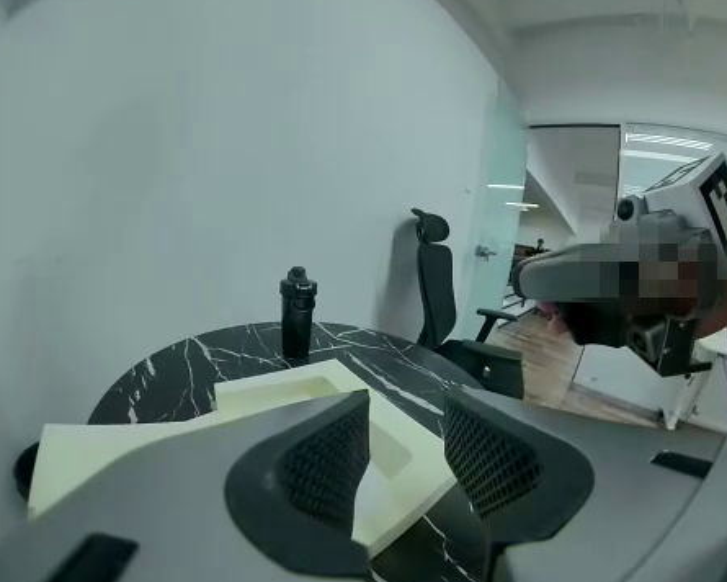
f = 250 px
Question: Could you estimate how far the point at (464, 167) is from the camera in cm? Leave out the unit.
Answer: 148.2

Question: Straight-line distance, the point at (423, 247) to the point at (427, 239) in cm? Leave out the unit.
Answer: 12.5

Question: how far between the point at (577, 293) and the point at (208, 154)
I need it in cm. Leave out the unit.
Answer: 94.8

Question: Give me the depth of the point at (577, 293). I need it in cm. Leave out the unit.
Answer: 12.2

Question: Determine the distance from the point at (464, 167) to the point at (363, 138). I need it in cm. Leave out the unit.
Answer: 87.6

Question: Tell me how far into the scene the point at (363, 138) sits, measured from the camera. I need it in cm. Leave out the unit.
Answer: 98.4

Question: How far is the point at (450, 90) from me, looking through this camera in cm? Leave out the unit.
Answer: 120.0

